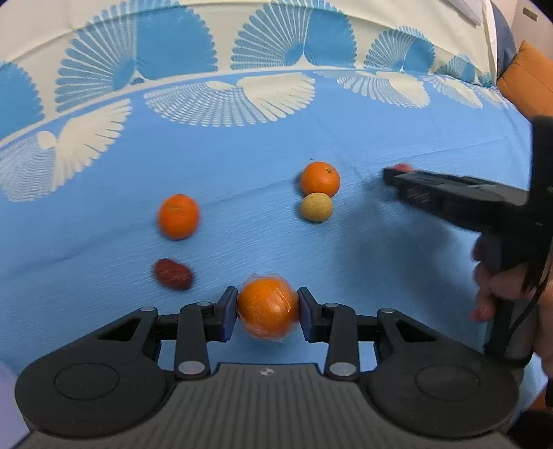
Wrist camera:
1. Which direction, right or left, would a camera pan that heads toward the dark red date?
Left.
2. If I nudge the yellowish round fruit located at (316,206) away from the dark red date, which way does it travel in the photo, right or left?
Right.
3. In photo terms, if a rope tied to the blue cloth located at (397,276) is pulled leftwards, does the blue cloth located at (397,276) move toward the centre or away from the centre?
Toward the centre.
